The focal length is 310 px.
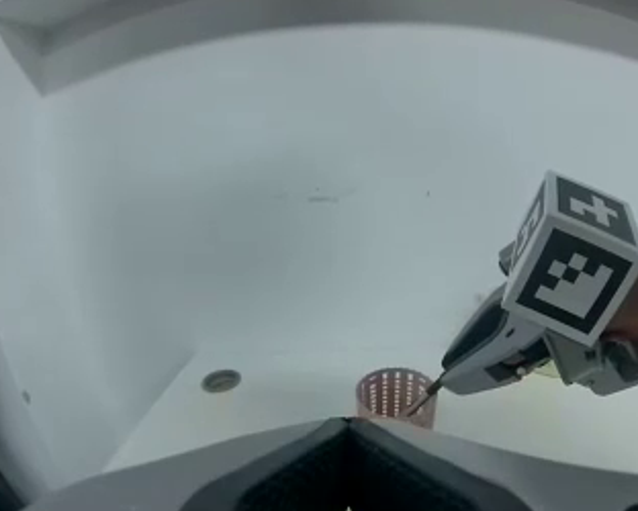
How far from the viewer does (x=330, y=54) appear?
0.46m

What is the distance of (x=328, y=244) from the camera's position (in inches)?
20.72

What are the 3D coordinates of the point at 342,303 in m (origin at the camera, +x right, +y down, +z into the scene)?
(0.042, 0.087, 0.548)

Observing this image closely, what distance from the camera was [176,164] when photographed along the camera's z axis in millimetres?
523

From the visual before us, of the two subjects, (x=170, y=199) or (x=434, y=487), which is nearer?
(x=434, y=487)

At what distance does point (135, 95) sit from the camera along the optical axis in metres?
0.50

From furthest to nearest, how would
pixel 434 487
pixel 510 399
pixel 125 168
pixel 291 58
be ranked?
pixel 125 168, pixel 291 58, pixel 510 399, pixel 434 487

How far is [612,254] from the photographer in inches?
4.32

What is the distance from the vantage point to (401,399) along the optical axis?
0.33 m

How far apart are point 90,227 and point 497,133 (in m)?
0.79

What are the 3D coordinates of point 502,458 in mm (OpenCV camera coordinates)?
(49, 56, 66)

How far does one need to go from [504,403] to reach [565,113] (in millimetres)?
509

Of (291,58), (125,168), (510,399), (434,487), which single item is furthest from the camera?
(125,168)

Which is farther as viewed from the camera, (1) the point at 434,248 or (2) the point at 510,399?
(1) the point at 434,248

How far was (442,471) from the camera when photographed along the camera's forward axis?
0.07 meters

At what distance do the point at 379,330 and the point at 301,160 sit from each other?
0.33 m

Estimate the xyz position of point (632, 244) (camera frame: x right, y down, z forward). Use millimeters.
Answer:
(149, -7, 106)

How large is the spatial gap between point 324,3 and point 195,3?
23.0cm

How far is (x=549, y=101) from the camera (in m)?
0.42

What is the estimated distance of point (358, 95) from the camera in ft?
1.53

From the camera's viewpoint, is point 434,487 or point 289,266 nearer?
point 434,487

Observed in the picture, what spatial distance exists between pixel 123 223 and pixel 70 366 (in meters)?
0.36

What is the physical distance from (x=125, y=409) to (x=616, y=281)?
0.94 meters
